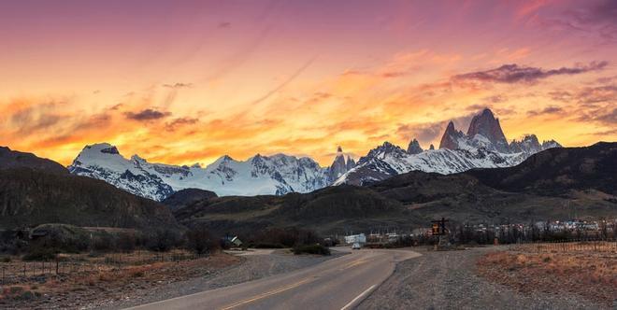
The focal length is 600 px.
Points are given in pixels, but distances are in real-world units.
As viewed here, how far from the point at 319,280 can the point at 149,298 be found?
1009cm

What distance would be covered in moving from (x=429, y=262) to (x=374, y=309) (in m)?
33.4

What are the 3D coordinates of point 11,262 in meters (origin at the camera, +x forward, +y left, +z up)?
(61.88, 30.39, -11.06)

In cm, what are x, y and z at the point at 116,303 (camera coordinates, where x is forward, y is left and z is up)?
(2459, 782, -607)

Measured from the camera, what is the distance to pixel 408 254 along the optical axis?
75562 millimetres

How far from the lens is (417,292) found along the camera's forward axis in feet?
87.8

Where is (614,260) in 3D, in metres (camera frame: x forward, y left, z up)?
(43.50, -22.04, -7.57)

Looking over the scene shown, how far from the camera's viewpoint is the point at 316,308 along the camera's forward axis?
2094cm

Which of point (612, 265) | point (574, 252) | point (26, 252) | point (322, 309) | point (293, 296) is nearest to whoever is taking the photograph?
point (322, 309)

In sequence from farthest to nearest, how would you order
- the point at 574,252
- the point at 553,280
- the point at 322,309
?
the point at 574,252, the point at 553,280, the point at 322,309

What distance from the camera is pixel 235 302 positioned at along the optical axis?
74.8 ft

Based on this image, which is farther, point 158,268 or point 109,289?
point 158,268

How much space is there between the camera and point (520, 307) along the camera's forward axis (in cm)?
2177

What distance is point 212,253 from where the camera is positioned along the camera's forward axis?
258 feet

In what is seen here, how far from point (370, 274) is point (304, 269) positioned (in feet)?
34.9

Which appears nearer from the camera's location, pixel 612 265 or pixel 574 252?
pixel 612 265

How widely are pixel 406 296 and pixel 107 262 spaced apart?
141ft

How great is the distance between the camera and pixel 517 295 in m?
25.5

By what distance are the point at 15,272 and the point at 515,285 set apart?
37.5 metres

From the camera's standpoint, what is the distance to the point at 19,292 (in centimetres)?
2922

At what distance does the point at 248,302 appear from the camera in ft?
74.4

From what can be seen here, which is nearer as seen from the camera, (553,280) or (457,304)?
(457,304)

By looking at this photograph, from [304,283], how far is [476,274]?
1359cm
